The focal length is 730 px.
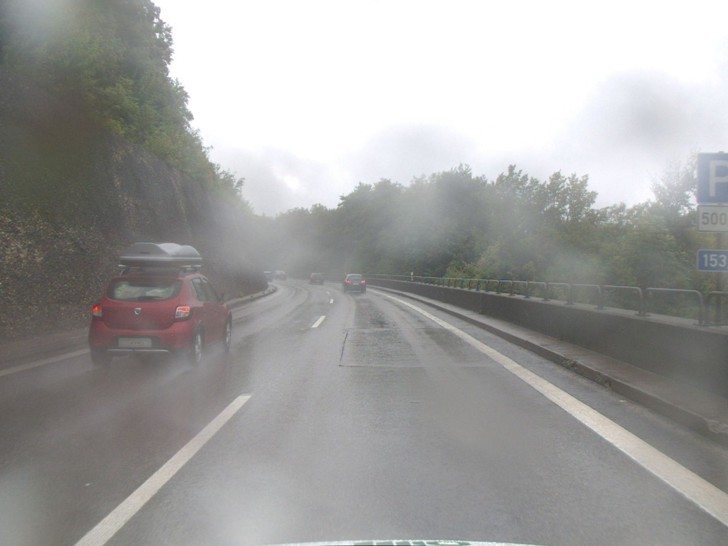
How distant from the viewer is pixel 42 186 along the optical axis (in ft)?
59.5

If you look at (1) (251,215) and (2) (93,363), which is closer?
(2) (93,363)

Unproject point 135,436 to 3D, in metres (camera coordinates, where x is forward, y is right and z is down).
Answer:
(10.26, -3.17, 2.17)

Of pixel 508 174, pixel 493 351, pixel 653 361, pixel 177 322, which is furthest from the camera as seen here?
pixel 508 174

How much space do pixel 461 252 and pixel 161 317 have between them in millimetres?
60424

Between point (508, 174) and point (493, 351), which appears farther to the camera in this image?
point (508, 174)

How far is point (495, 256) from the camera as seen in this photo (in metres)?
53.5

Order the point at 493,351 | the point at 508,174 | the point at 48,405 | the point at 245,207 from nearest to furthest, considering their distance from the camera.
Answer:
the point at 48,405 < the point at 493,351 < the point at 508,174 < the point at 245,207

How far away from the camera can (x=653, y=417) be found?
9019 millimetres

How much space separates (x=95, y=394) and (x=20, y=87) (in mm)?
11313

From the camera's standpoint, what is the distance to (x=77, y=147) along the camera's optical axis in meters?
21.6

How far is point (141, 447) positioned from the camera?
33.5 feet

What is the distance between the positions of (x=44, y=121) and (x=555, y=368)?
1473 cm

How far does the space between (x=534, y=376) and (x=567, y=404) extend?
222 cm

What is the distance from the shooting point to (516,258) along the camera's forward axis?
44.5 m

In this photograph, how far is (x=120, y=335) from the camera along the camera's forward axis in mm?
10357

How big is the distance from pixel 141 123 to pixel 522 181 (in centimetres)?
2211

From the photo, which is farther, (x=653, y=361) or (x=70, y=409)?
(x=70, y=409)

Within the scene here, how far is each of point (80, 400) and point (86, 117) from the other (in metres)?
15.7

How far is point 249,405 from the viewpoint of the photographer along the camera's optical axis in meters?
8.57

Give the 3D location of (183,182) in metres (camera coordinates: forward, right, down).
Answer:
(35.97, -8.82, -4.21)

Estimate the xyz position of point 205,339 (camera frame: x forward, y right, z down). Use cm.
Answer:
(1103, -237, 95)

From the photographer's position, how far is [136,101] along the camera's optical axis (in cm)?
3200
